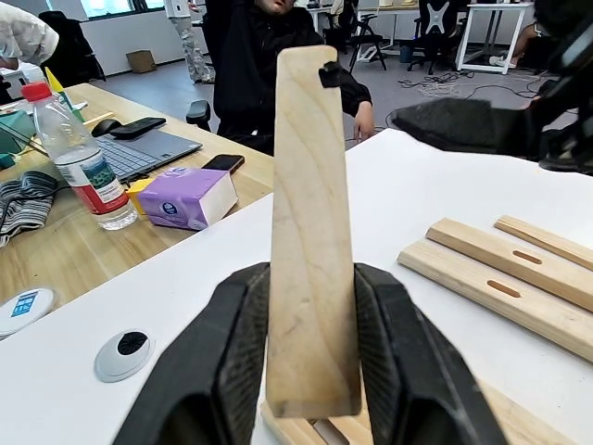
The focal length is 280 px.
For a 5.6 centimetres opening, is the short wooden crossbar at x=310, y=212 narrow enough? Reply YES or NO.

YES

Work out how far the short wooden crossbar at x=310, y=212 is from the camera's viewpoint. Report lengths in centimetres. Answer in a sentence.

The short wooden crossbar at x=310, y=212 lies at roughly 9.7 centimetres from the camera.

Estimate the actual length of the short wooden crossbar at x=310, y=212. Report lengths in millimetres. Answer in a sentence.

The actual length of the short wooden crossbar at x=310, y=212 is close to 137 millimetres.

